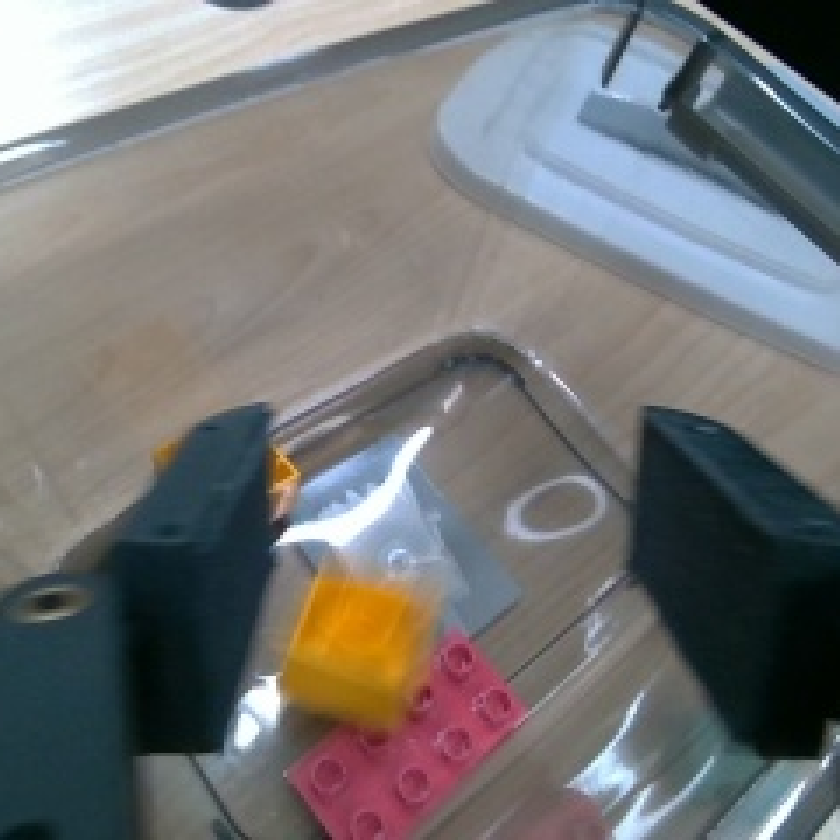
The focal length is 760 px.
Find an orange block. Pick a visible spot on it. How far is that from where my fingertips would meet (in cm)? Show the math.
Where the fingertips would meet: at (452, 470), depth ≈ 11.4 cm
Orange block: at (355, 673), depth ≈ 19.6 cm
Ahead = object depth − fingertip depth = 19.6 − 11.4 = 8.2 cm
Right of the fingertips ≈ -1.8 cm
Down from the fingertips ≈ 5.8 cm
Straight-line distance = √(ahead² + right² + down²) = √(8.2² + (-1.8)² + 5.8²) = 10.2 cm
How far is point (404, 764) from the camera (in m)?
0.20
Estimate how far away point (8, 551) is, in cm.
20.7
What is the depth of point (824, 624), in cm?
7.2
